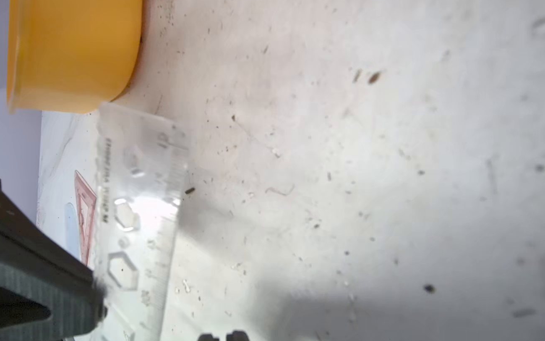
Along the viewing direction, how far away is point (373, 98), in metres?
I'd say 0.084 m.
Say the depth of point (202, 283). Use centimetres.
It's roughly 12.7 cm from the lens.
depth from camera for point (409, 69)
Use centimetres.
I'd estimate 7.9 cm.
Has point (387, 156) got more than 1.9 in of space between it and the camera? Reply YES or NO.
YES
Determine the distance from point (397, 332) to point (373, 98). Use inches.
Around 2.2 in, point to point.
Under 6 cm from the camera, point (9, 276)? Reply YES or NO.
NO
